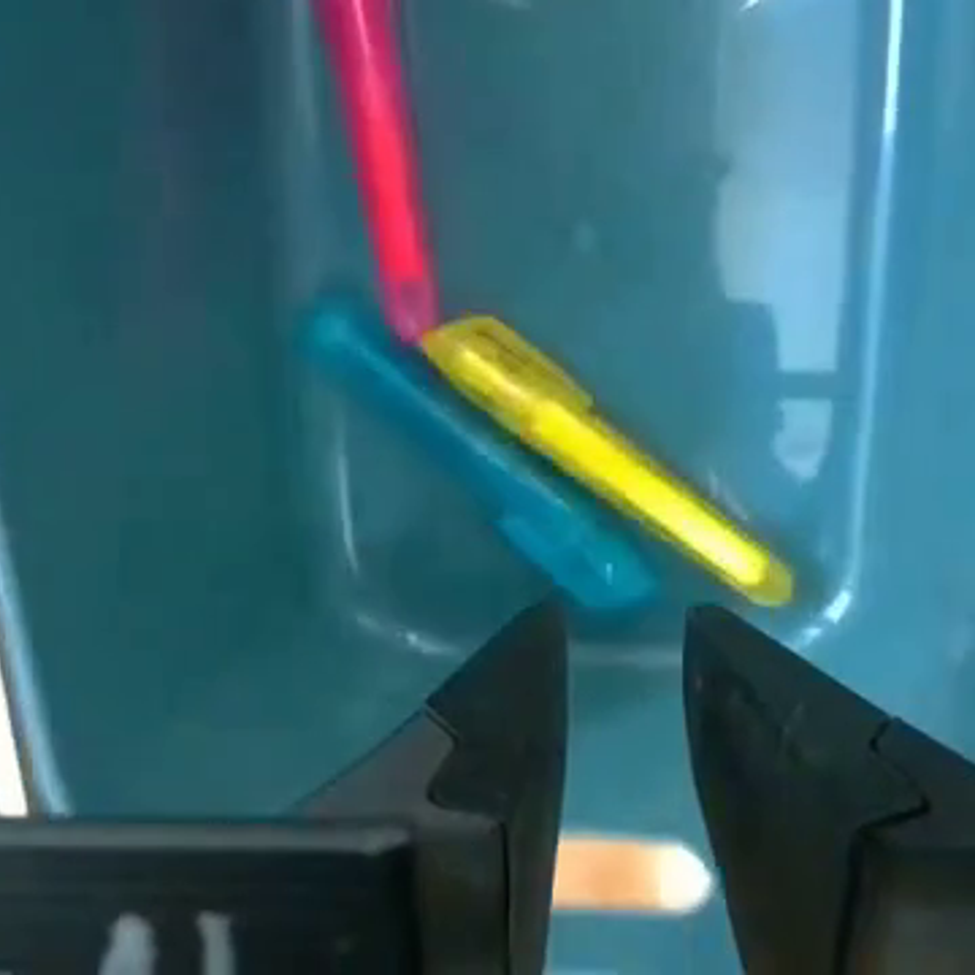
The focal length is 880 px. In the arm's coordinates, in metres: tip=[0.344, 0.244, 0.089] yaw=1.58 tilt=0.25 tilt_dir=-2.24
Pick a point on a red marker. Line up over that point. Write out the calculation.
Red marker: pixel (383, 163)
Going straight down, the gripper lands at: (675, 530)
Gap right in the picture ≈ -0.053 m
Gap up in the picture ≈ 0.069 m
Picture right, in the arm's axes = (cos(yaw), sin(yaw)) = (cos(1.58), sin(1.58)) = (-0.009, 1.000)
Picture up, in the arm's axes = (-sin(yaw), cos(yaw)) = (-1.000, -0.009)
Move = gap right × picture right + gap up × picture up = -0.053 × (-0.009, 1.000) + 0.069 × (-1.000, -0.009) = (-0.069, -0.054) m
Goal = tip + move = (0.344, 0.244) + (-0.069, -0.054) = (0.275, 0.190) m
Distance to move = √((-0.069)² + (-0.054)²) = 0.088 m
Lined up to begin with (within 0.02 m)? 0.088 ≥ 0.02, so no
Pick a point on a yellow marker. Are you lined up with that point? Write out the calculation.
Yellow marker: pixel (608, 494)
Going straight down, the gripper lands at: (675, 530)
Gap right in the picture ≈ -0.013 m
Gap up in the picture ≈ 0.007 m
Picture right, in the arm's axes = (cos(yaw), sin(yaw)) = (cos(1.58), sin(1.58)) = (-0.009, 1.000)
Picture up, in the arm's axes = (-sin(yaw), cos(yaw)) = (-1.000, -0.009)
Move = gap right × picture right + gap up × picture up = -0.013 × (-0.009, 1.000) + 0.007 × (-1.000, -0.009) = (-0.007, -0.013) m
Goal = tip + move = (0.344, 0.244) + (-0.007, -0.013) = (0.337, 0.231) m
Distance to move = √((-0.007)² + (-0.013)²) = 0.015 m
Lined up (within 0.02 m)? 0.015 < 0.02, so yes
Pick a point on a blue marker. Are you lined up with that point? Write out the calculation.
Blue marker: pixel (505, 483)
Going straight down, the gripper lands at: (675, 530)
Gap right in the picture ≈ -0.033 m
Gap up in the picture ≈ 0.009 m
Picture right, in the arm's axes = (cos(yaw), sin(yaw)) = (cos(1.58), sin(1.58)) = (-0.009, 1.000)
Picture up, in the arm's axes = (-sin(yaw), cos(yaw)) = (-1.000, -0.009)
Move = gap right × picture right + gap up × picture up = -0.033 × (-0.009, 1.000) + 0.009 × (-1.000, -0.009) = (-0.009, -0.033) m
Goal = tip + move = (0.344, 0.244) + (-0.009, -0.033) = (0.335, 0.211) m
Distance to move = √((-0.009)² + (-0.033)²) = 0.034 m
Lined up (within 0.02 m)? 0.034 ≥ 0.02, so no
